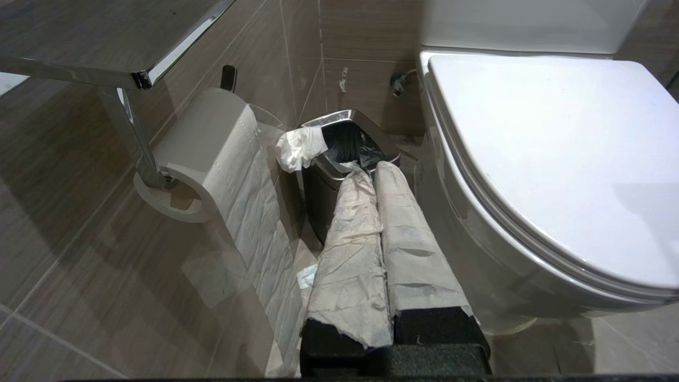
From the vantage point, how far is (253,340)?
2.163 ft

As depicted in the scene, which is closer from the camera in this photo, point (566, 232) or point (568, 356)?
point (566, 232)

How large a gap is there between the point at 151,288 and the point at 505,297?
45.4cm

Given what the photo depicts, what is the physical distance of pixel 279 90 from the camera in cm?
66.6

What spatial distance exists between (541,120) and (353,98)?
704mm

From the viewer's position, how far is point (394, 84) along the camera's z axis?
1.050 m

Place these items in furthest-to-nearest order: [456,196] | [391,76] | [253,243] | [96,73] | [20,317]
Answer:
1. [391,76]
2. [456,196]
3. [253,243]
4. [20,317]
5. [96,73]

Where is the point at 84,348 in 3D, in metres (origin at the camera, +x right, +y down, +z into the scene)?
(-0.198, 0.120, 0.268)

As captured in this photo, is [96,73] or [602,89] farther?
[602,89]

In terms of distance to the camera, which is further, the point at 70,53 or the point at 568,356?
the point at 568,356

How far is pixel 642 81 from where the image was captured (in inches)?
22.88

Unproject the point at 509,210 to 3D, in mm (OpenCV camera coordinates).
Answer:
(209, 18, 415)

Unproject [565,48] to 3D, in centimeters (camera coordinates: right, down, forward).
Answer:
(46.6, -30.1, 69.1)

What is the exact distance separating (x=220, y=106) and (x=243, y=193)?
75 mm

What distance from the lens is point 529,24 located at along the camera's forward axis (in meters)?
0.667

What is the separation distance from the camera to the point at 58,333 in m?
0.244

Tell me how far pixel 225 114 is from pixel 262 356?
2.028 feet

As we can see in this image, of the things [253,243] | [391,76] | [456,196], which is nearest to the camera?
[253,243]

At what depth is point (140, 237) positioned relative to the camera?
318 millimetres

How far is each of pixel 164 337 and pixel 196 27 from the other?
0.329 metres

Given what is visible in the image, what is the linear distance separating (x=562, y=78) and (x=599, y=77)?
0.069 meters

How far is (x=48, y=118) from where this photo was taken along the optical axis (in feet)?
0.718

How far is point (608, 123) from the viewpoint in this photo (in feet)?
1.668
